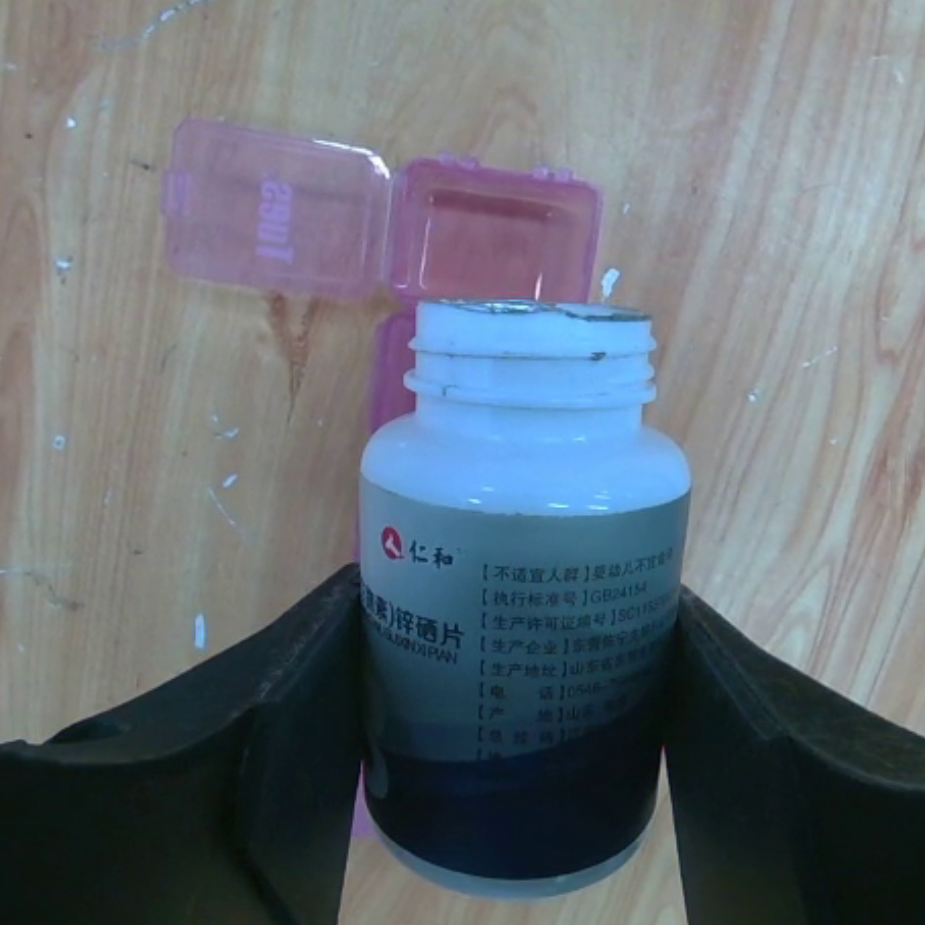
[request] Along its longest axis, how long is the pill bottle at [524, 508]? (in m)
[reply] 0.084 meters
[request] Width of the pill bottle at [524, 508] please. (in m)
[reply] 0.045 meters
